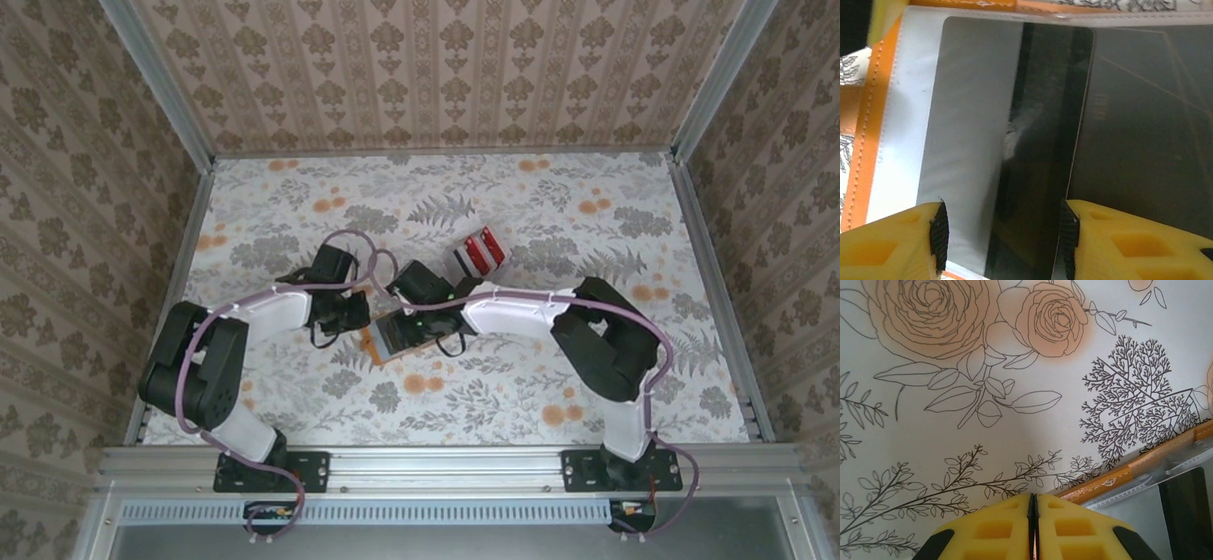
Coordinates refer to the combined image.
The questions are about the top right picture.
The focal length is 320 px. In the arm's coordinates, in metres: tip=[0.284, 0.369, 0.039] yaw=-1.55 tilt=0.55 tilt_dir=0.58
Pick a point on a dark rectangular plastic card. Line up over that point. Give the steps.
Dark rectangular plastic card: pixel (1043, 143)
Going straight down, the gripper lands at: (1016, 202)
Gap right in the image ≈ 0.009 m
Gap up in the image ≈ 0.020 m
Image right, in the arm's axes = (cos(yaw), sin(yaw)) = (cos(-1.55), sin(-1.55)) = (0.021, -1.000)
Image up, in the arm's axes = (-sin(yaw), cos(yaw)) = (1.000, 0.021)
Move = gap right × image right + gap up × image up = 0.009 × (0.021, -1.000) + 0.020 × (1.000, 0.021) = (0.020, -0.009) m
Goal = tip + move = (0.284, 0.369) + (0.020, -0.009) = (0.304, 0.360) m
Distance to move = √(0.020² + (-0.009)²) = 0.022 m
Lined up before moving (within 0.02 m)? 0.022 ≥ 0.02, so no
